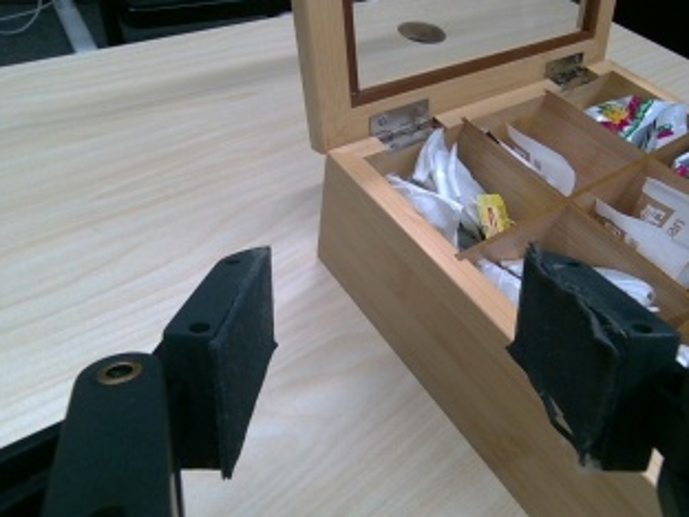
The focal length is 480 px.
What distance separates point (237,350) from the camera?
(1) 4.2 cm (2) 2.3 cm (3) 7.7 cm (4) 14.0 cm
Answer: (3) 7.7 cm
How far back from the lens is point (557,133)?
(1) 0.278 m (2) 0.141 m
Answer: (1) 0.278 m
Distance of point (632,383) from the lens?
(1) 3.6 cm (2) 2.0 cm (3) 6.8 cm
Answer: (3) 6.8 cm
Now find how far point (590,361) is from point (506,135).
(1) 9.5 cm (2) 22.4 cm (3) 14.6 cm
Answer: (2) 22.4 cm
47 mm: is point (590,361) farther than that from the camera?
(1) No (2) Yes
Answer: (2) Yes
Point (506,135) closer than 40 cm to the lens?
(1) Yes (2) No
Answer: (1) Yes
